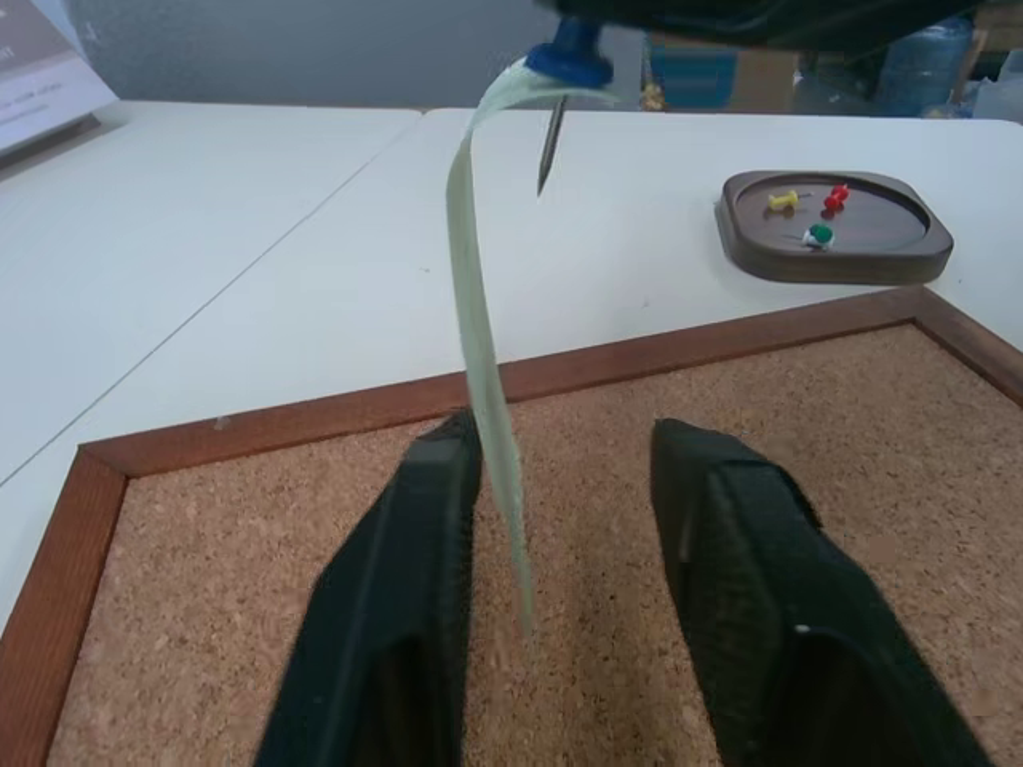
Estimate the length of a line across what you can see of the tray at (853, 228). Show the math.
True size: about 9.4 cm
Edge pixels: (718, 228), (943, 228)
Size in pixels = 943 - 718 = 225 px
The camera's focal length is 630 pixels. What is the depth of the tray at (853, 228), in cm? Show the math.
Distance from the camera = focal length * true size / size in pixels = 630 * 9.4 / 225 = 26.3 cm
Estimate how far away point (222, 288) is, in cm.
29.2
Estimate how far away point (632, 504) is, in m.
0.17
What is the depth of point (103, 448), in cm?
19.1
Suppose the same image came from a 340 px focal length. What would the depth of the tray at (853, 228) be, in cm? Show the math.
Distance from the camera = focal length * true size / size in pixels = 340 * 9.4 / 225 = 14.2 cm
